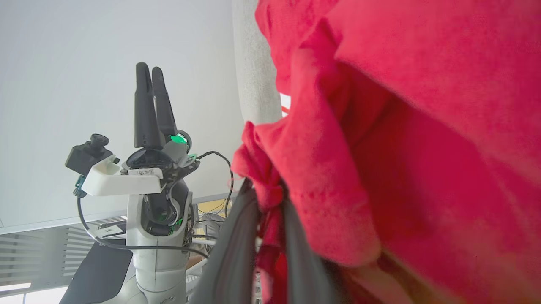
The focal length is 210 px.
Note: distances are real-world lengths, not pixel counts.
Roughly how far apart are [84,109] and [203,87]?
35.2 centimetres

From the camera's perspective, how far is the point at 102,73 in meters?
0.581

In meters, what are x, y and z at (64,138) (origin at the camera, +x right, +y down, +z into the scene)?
(-0.614, -0.033, 0.592)

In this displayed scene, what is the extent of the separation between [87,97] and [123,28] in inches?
8.94

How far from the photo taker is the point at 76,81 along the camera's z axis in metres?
0.568

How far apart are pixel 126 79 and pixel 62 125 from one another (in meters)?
0.230

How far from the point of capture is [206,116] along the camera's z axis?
68.8 centimetres

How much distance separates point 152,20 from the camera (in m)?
0.581

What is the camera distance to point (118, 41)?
57.2 centimetres

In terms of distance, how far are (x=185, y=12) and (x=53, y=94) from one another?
449mm

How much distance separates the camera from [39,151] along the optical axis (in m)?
0.563

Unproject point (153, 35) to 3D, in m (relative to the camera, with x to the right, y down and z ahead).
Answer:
(-0.339, -0.334, 0.591)

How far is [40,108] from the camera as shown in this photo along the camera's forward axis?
1.789 ft

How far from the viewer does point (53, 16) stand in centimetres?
51.8

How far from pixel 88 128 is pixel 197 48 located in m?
0.413

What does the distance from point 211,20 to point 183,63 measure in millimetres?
158

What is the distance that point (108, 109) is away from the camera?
60.7 cm

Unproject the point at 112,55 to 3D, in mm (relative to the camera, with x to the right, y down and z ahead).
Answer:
(-453, -272, 578)
